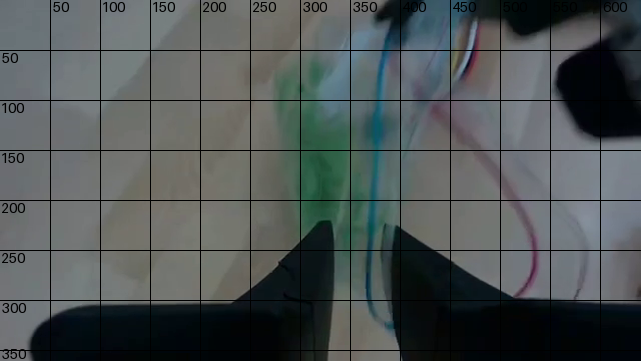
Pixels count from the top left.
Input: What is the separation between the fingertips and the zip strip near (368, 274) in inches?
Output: approx. 5.2 inches
